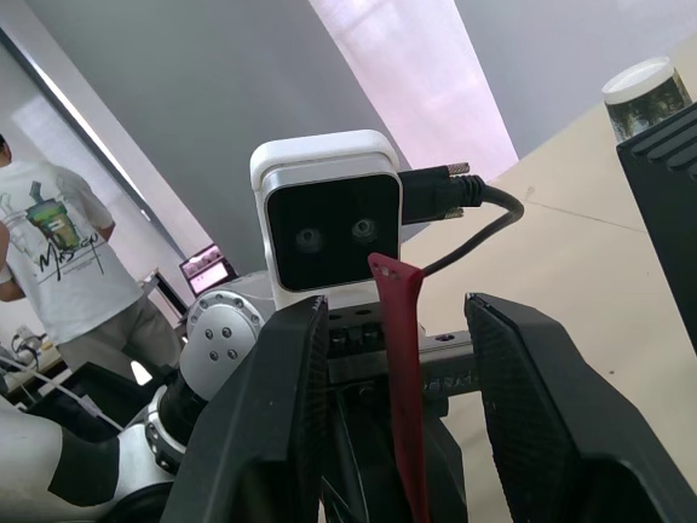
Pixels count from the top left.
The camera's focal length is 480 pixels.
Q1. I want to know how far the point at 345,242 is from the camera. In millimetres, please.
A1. Somewhere near 152 millimetres.

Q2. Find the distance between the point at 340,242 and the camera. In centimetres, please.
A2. About 15.1 centimetres.

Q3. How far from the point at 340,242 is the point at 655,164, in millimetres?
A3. Roughly 108 millimetres in a straight line.

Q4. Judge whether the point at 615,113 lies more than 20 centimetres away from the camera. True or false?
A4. true

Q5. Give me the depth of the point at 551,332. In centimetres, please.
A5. Its depth is about 7.4 centimetres.

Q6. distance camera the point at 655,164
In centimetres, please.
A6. About 15.7 centimetres.

